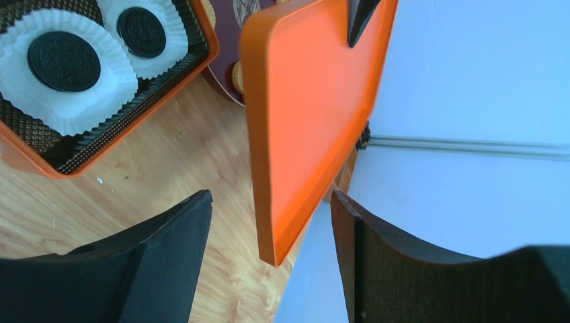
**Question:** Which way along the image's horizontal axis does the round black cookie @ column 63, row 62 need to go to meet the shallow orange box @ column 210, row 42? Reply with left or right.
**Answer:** right

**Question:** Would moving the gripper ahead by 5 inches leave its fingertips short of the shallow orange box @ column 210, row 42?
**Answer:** Yes

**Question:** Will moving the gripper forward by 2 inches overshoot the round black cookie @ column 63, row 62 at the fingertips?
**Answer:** No

